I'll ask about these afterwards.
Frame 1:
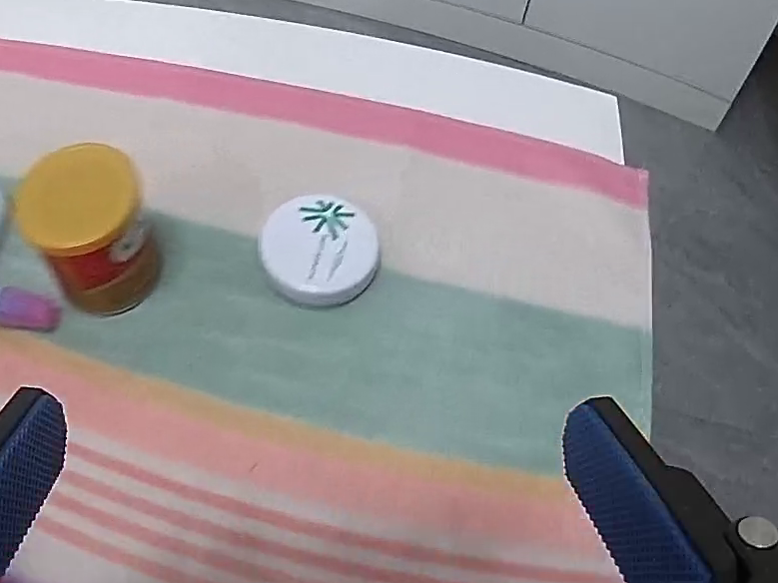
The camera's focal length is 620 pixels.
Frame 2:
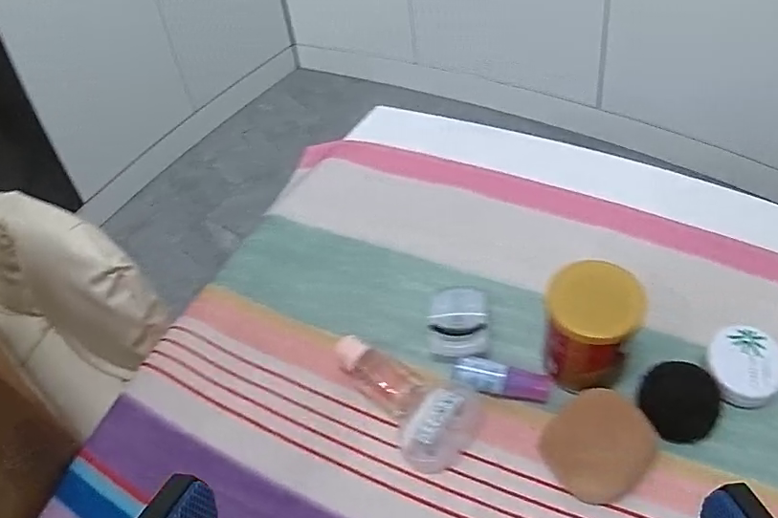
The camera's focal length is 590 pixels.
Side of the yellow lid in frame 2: right.
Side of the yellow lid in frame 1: left.
